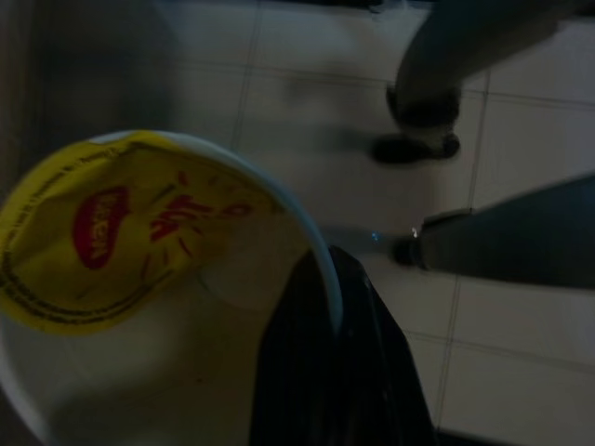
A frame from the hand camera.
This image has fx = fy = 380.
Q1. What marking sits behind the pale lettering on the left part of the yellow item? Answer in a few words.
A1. A red oval

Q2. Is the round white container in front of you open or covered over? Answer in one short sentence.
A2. The container is open at the top.

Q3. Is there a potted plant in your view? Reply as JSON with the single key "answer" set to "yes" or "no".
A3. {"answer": "no"}

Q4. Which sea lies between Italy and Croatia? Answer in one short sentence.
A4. The Adriatic Sea lies between Italy and Croatia.

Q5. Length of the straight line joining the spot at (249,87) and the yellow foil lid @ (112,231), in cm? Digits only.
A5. 74.3

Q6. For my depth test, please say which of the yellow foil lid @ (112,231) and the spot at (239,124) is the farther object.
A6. spot at (239,124)

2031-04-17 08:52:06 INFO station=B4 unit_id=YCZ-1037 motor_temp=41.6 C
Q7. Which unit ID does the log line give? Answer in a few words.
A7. YCZ-1037

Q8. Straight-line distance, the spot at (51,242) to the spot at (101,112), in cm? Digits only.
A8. 91.9

